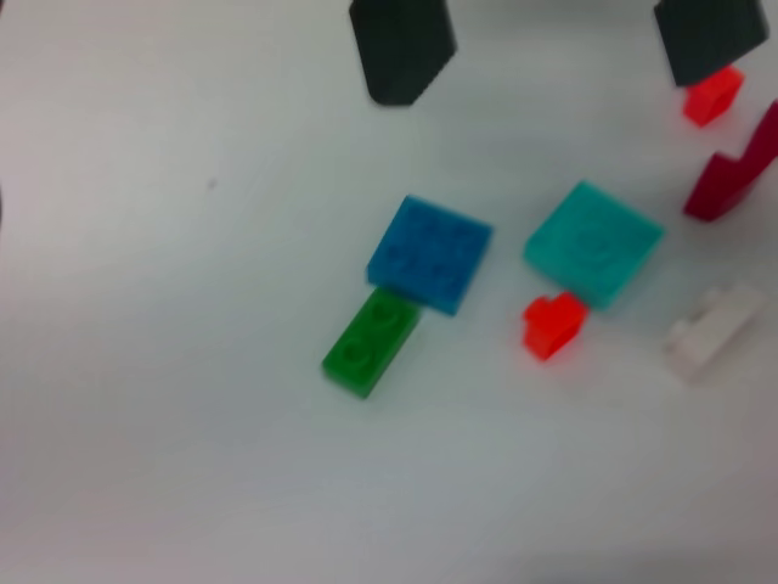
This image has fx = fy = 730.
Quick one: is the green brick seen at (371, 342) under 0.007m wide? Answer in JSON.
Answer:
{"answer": false}
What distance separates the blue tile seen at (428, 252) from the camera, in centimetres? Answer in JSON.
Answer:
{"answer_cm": 24.0}
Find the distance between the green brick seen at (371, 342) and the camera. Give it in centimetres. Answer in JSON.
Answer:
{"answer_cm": 22.7}
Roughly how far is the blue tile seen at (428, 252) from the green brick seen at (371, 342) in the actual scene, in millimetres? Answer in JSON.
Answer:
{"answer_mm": 36}
